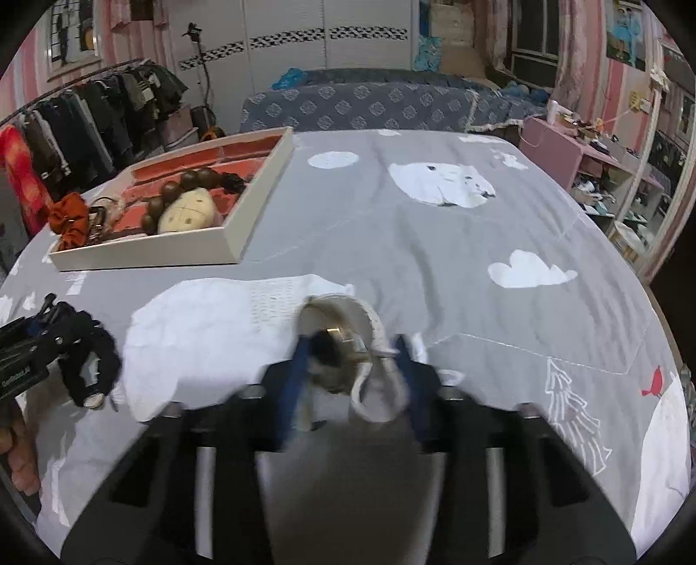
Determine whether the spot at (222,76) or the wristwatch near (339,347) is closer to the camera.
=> the wristwatch near (339,347)
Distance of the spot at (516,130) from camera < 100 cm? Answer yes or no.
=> no
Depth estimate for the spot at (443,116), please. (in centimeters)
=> roughly 122.5 cm
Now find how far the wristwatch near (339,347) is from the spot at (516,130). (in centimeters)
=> roughly 182.0 cm
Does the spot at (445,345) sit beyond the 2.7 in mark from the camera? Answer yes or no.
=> yes
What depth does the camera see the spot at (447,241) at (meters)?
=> roughly 0.191 m
